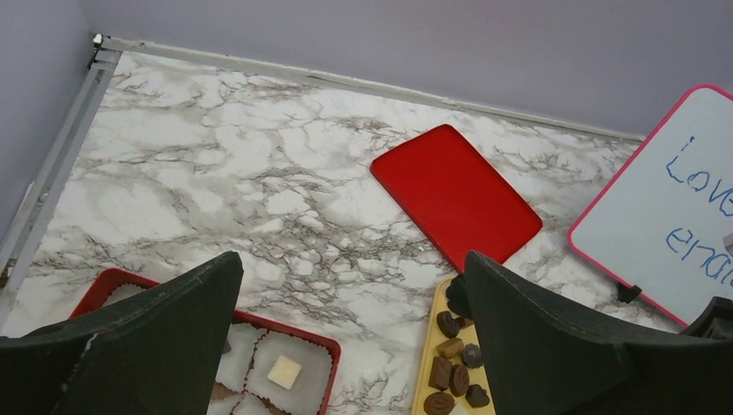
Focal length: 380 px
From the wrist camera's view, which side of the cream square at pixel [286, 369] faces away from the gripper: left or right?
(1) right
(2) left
(2)
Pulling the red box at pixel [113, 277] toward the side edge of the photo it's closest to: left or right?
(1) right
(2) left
(2)
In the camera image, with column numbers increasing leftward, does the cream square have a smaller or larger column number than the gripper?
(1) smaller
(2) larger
(2)
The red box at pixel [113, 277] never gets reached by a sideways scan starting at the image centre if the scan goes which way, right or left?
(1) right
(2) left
(1)
